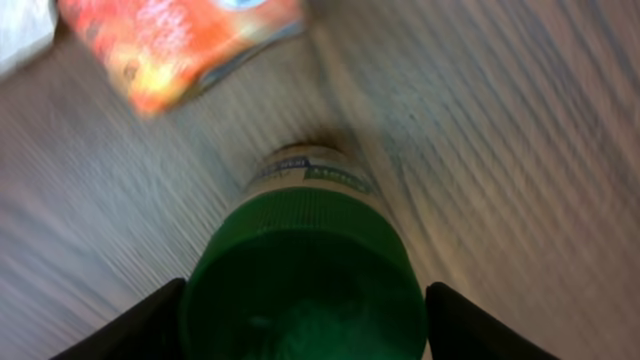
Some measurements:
By how much should the gripper move forward to bring its tips level with the orange tissue pack? Reply in plain English. Roughly 5 cm ahead of the tips.
How should I move — left/right, up/down — so the gripper aims at the orange tissue pack? Reply in plain English. 5 cm to the left and 7 cm up, then it's aligned.
How far apart are the jaw tips and the green-capped container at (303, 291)? Reply in plain English. My estimate: 2 cm.
